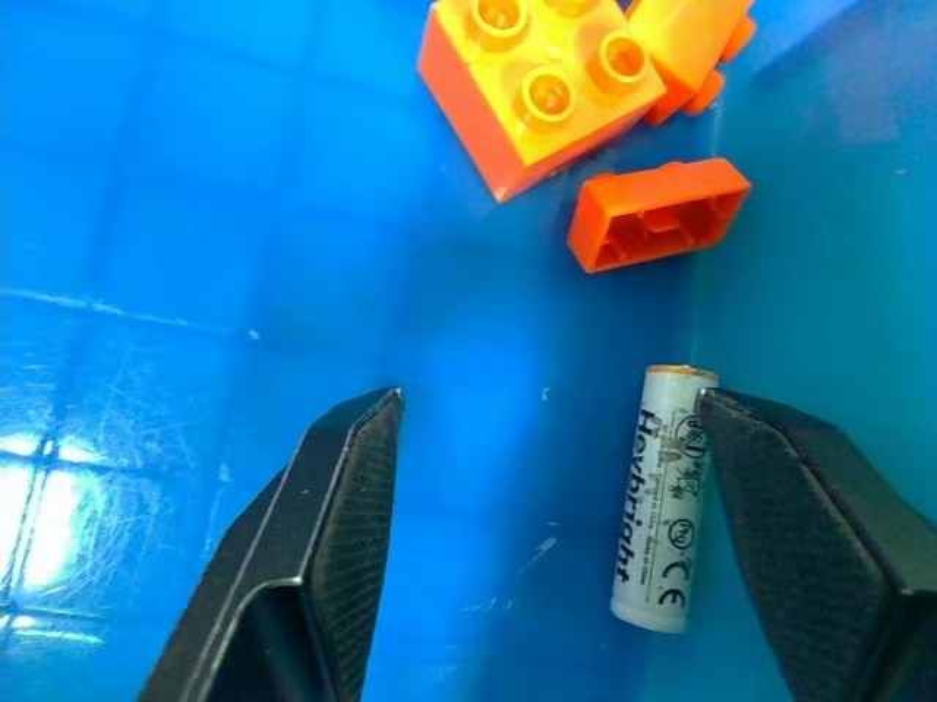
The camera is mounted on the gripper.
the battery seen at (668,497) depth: 11.2 cm
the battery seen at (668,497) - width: 1.4 cm
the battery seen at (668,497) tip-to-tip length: 5.2 cm
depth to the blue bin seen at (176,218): 11.4 cm
